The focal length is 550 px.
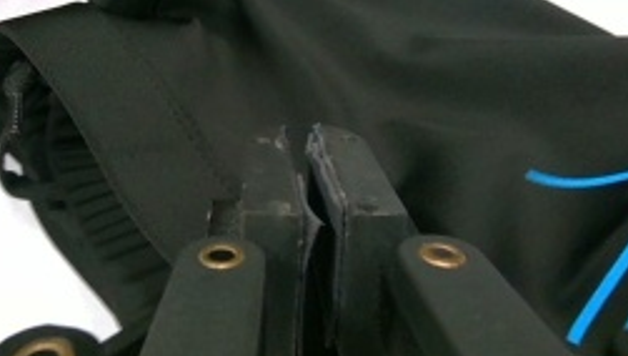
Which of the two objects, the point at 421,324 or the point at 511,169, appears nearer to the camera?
the point at 421,324

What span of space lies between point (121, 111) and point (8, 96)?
5.1 centimetres

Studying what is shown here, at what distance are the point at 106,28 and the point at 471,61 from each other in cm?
11.2

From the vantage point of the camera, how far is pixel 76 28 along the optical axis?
162 mm

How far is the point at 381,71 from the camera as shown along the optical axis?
165 mm

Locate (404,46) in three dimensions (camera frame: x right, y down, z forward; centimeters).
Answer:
(2.7, -4.0, 16.6)

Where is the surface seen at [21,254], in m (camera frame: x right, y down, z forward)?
(-0.099, 0.026, 0.176)

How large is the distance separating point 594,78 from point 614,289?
0.180 feet

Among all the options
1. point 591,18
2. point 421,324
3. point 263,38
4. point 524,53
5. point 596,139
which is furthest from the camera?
point 591,18

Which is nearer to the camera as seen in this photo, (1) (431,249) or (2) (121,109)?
(1) (431,249)

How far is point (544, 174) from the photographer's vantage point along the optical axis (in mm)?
125

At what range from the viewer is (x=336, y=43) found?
171 mm

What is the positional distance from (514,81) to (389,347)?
9.1 centimetres

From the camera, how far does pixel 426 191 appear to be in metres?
0.137

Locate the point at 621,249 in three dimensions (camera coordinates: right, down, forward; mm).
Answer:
(54, 12, 103)

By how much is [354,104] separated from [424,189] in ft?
0.121

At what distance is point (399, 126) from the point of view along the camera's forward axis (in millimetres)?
150

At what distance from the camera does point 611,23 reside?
191mm

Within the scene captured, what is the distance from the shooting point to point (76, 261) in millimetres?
162

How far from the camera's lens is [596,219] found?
0.371 ft

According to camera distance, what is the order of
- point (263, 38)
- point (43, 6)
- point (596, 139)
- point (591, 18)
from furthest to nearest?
point (43, 6) > point (591, 18) > point (263, 38) > point (596, 139)

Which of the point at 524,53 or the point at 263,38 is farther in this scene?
the point at 263,38

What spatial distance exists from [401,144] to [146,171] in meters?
0.067
